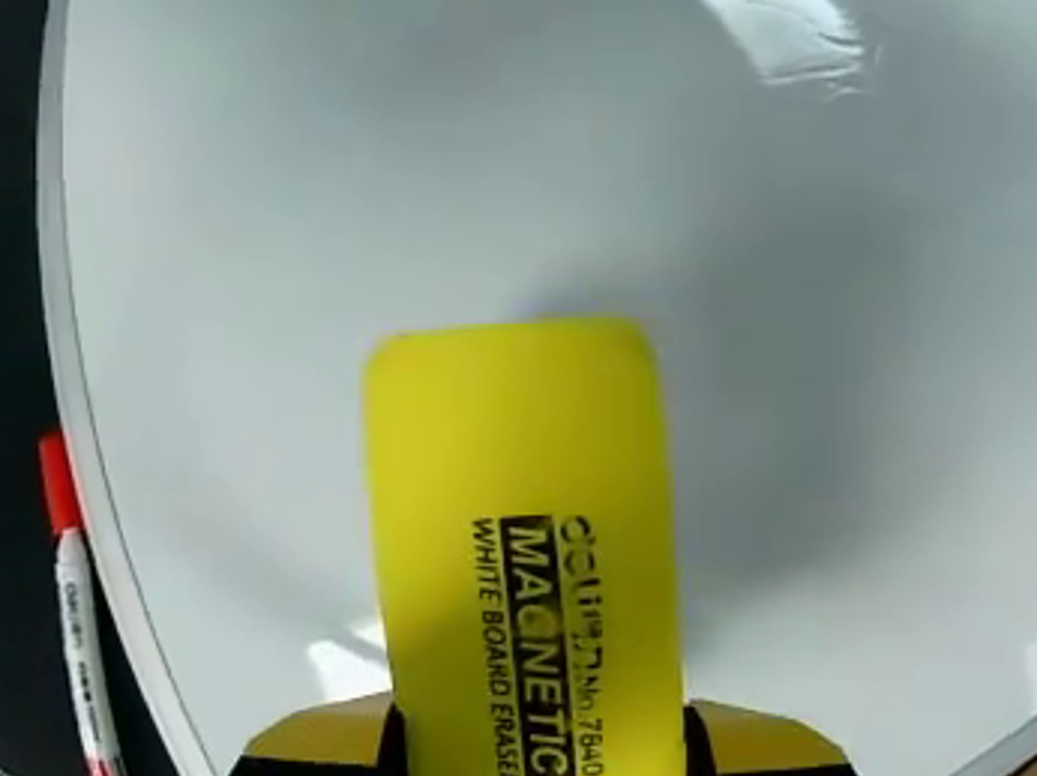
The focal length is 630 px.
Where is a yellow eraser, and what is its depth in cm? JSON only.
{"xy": [519, 465], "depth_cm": 9.8}
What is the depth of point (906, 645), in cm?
17.2
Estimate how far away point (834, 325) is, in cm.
18.1
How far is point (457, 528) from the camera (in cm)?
9.6
